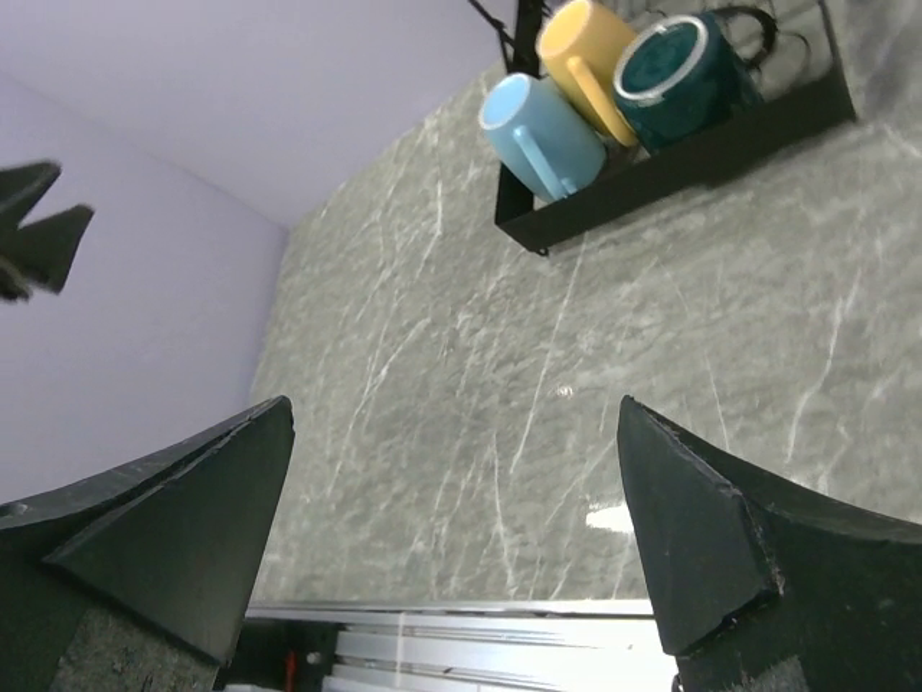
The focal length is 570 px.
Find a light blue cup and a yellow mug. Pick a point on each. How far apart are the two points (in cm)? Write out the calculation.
Light blue cup: pixel (542, 140), depth ≈ 49.0 cm
Yellow mug: pixel (584, 39), depth ≈ 45.6 cm
Gap in the image plane ≈ 7.7 cm
Depth gap = 49.0 - 45.6 = 3.4 cm
Distance = √(gap in the image plane² + depth gap²) = √(7.7² + 3.4²) = 8.4 cm
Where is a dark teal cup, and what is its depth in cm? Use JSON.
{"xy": [683, 80], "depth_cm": 37.8}
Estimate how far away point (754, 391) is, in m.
0.379
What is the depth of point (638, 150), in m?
0.510
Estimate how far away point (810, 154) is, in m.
0.414
